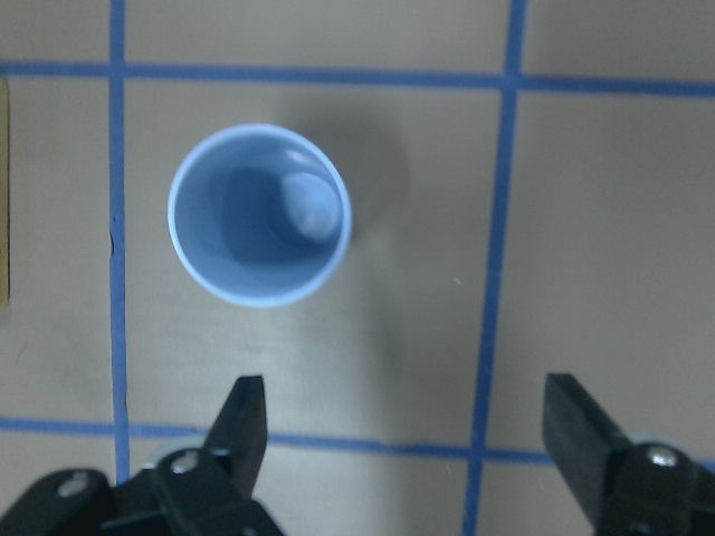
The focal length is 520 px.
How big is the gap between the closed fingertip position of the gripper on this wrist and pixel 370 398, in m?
0.18

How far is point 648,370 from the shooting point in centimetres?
32.5

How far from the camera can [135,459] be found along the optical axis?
0.35m

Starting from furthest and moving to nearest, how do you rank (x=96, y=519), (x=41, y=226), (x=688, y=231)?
(x=41, y=226) → (x=688, y=231) → (x=96, y=519)

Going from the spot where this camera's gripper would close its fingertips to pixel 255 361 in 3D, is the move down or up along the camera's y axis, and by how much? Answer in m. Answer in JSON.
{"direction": "down", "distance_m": 0.023}

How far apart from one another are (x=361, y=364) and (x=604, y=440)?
232 millimetres

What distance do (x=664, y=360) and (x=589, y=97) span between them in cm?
16.7

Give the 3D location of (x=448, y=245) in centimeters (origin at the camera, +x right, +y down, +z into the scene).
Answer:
(5.0, -1.3, 32.1)

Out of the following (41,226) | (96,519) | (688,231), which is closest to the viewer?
(96,519)

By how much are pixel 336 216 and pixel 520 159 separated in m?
0.12

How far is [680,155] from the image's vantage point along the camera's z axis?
306mm

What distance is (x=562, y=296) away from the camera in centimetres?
32.1

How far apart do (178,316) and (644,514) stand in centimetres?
30.6

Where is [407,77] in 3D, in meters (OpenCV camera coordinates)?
(0.024, -0.112, 0.309)

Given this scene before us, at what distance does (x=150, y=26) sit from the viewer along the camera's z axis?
314mm

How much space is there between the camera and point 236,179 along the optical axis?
282 millimetres

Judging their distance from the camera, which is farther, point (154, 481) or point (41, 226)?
point (41, 226)

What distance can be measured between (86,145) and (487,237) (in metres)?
0.26

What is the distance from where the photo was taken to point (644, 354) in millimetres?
323

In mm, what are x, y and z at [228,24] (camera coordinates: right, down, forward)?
(-82, -144, 311)

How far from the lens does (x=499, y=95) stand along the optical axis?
1.009 ft

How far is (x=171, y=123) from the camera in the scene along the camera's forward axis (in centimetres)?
32.1

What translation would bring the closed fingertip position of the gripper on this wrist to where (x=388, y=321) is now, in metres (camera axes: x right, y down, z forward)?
(0.002, -0.004, 0.171)

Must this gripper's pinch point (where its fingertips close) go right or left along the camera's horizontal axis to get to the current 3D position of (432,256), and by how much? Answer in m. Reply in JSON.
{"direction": "right", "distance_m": 0.030}

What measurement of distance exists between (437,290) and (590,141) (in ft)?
0.41

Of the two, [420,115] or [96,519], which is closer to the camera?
[96,519]

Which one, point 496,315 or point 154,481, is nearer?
point 154,481
